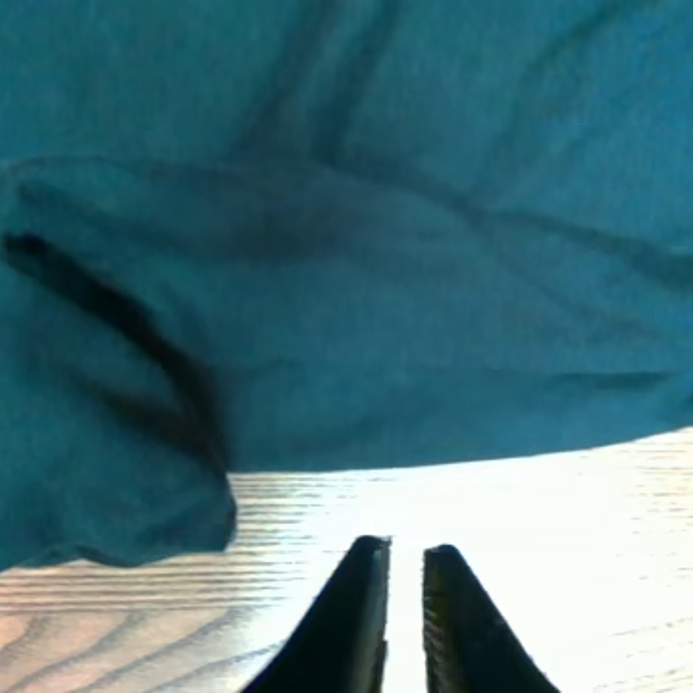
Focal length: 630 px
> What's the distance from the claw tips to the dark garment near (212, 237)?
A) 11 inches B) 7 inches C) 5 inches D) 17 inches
C)
